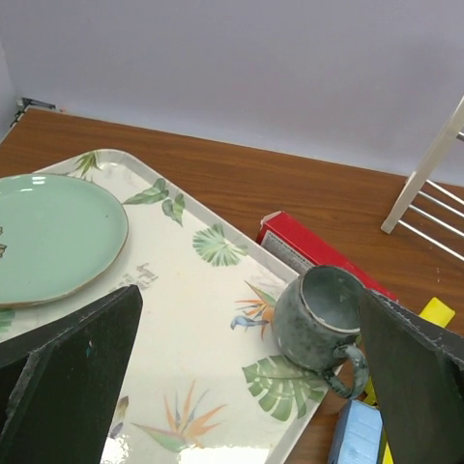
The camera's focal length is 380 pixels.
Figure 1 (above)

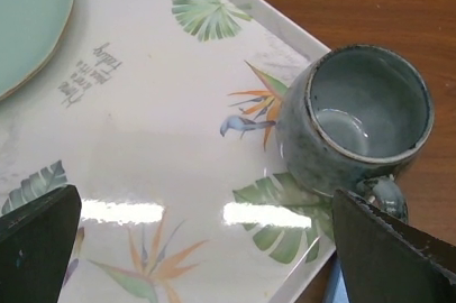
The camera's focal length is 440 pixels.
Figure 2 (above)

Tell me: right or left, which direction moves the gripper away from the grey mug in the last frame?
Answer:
Left.
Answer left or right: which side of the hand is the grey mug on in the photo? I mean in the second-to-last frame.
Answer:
Right.
